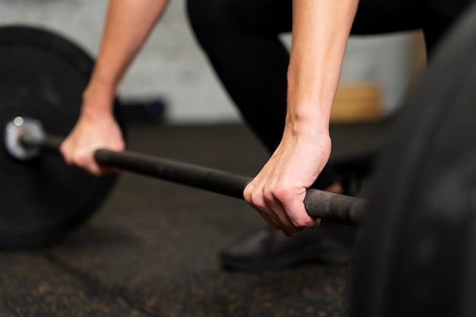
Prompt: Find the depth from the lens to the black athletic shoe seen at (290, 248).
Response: 1.836 metres

